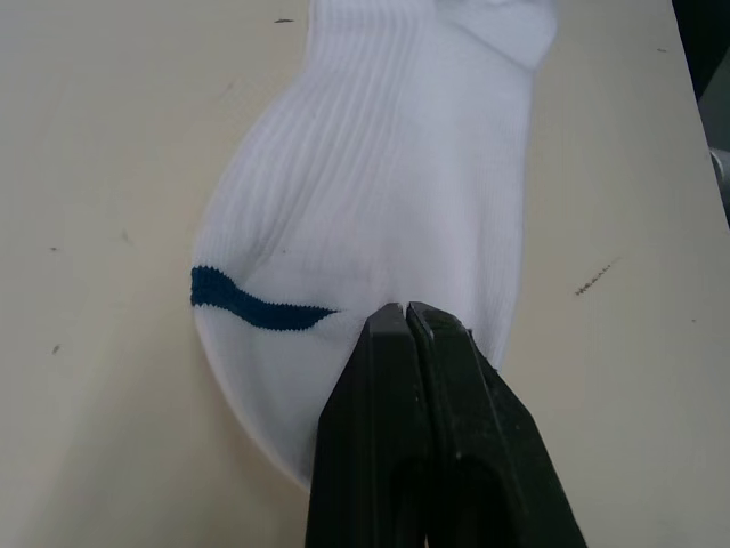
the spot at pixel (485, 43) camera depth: 15.2 cm.
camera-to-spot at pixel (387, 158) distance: 11.9 cm.
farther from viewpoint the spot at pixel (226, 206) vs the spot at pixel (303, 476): The spot at pixel (226, 206).
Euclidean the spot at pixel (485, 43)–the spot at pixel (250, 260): 11.4 cm.
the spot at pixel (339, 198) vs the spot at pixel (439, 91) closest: The spot at pixel (339, 198).
